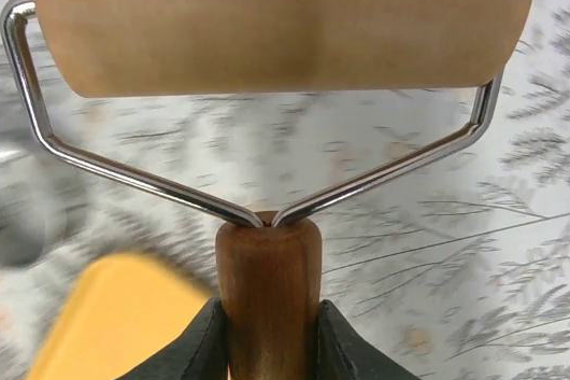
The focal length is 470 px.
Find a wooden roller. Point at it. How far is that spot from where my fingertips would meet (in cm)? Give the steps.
Where the fingertips would meet: at (271, 308), depth ≈ 14.9 cm
Wooden roller: at (141, 40), depth ≈ 8.8 cm
Ahead = object depth - fingertip depth = 8.8 - 14.9 = -6.1 cm
Right of the fingertips ≈ -2.4 cm
Down from the fingertips ≈ -5.8 cm
Distance = √(ahead² + right² + down²) = √((-6.1)² + (-2.4)² + (-5.8)²) = 8.8 cm
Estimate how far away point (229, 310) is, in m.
0.124
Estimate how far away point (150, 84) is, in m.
0.093
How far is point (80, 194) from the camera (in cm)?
25.1
